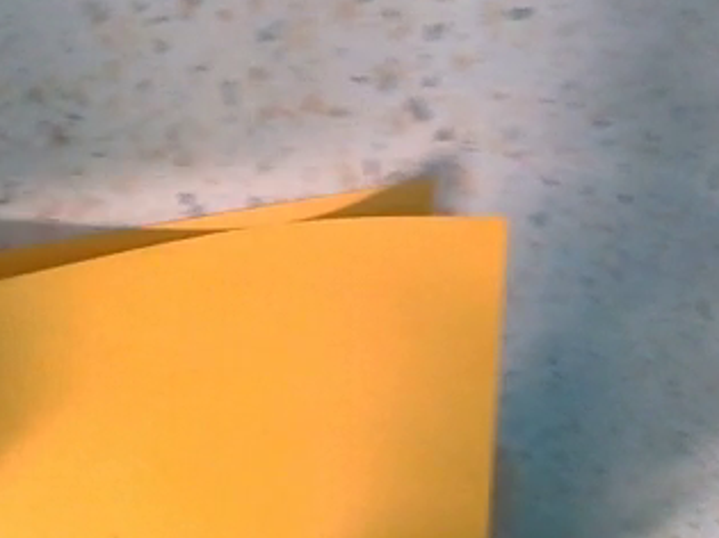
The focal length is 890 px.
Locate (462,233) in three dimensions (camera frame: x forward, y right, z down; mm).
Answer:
(154, 18, -6)

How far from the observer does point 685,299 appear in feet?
0.708

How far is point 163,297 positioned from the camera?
124 mm

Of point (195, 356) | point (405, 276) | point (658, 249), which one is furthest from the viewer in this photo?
point (658, 249)

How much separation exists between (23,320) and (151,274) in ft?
0.060

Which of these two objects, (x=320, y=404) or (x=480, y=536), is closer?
(x=320, y=404)

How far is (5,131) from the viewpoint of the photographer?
0.105 meters

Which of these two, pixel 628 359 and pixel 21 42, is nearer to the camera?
pixel 21 42

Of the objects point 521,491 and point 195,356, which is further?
point 521,491

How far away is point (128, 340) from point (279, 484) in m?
0.038

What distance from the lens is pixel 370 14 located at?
0.135 m

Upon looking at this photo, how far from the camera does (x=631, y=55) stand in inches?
7.04

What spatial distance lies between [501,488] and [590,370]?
0.033 m

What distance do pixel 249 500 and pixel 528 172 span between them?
0.078 m

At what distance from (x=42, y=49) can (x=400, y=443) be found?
8.8 centimetres

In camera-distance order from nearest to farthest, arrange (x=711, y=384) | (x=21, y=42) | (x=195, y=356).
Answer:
(x=21, y=42) < (x=195, y=356) < (x=711, y=384)

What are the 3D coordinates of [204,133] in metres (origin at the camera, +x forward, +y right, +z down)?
(0.122, -0.021, -0.019)

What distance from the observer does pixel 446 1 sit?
14.4cm

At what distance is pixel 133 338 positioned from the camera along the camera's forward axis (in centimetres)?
12.2

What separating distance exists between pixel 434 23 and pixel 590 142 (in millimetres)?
49

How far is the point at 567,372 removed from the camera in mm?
192

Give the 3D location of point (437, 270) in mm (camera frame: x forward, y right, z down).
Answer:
(152, 13, 0)

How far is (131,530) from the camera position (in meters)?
0.129
